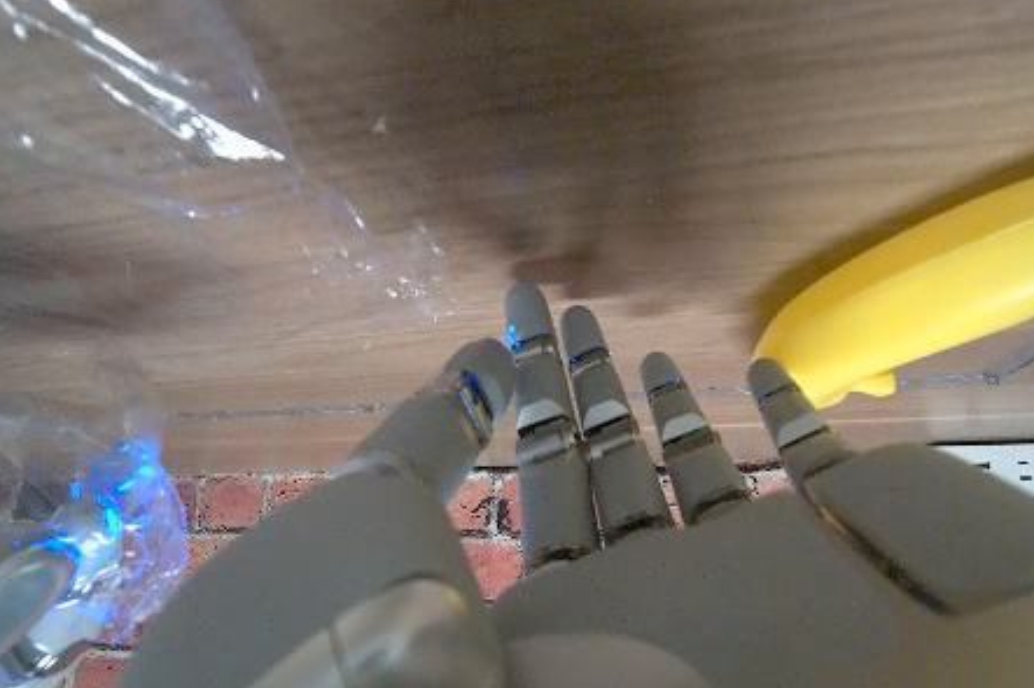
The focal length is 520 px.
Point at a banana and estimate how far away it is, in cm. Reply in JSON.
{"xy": [990, 248], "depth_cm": 13.1}
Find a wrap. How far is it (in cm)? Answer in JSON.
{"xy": [54, 122], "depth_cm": 11.5}
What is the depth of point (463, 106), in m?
0.112
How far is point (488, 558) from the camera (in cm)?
59.6
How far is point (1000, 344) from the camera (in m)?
0.249
